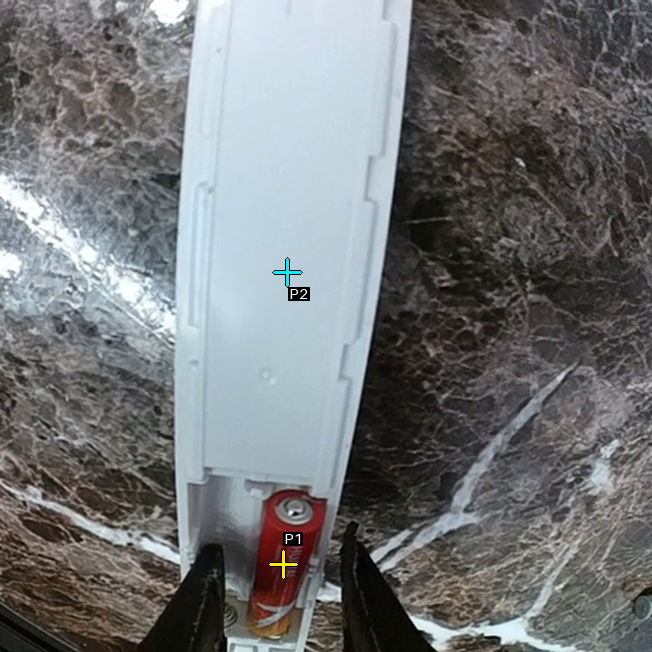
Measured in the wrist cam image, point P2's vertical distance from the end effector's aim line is seven centimetres up.
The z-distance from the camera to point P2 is six centimetres.
